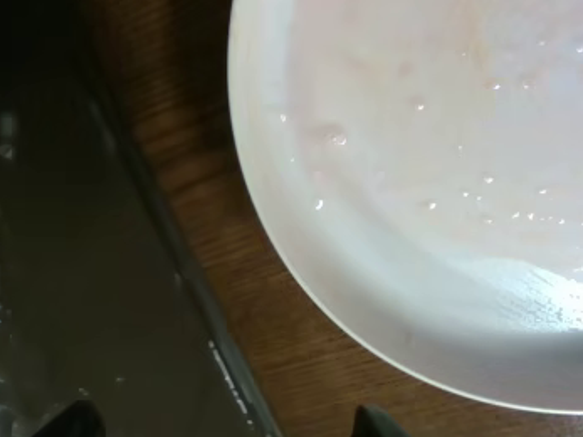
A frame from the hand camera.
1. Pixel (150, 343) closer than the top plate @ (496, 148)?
no
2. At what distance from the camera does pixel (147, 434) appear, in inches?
roughly 8.3 inches
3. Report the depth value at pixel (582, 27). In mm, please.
roughly 163 millimetres
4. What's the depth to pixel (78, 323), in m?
roughly 0.200 metres
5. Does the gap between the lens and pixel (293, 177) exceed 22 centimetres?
no
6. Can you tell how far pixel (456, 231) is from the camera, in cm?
roughly 18.0 centimetres
